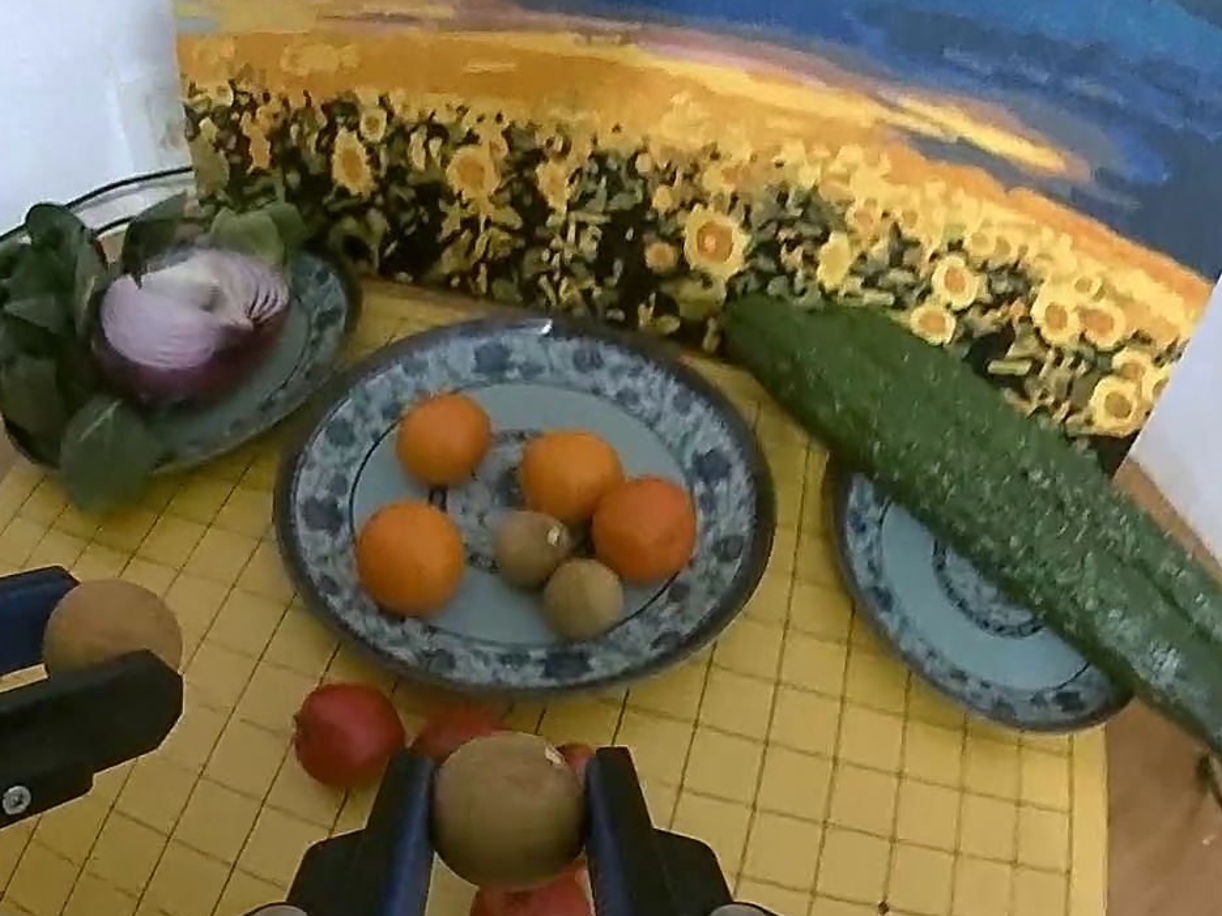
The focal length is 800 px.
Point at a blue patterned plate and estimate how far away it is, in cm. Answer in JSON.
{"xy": [545, 375], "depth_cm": 32.7}
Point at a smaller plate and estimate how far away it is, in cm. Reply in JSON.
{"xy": [944, 617], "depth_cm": 26.2}
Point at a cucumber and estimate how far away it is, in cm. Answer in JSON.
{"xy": [1038, 546], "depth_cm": 22.8}
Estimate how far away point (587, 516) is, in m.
0.27
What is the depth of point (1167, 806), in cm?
22.2
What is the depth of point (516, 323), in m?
0.33
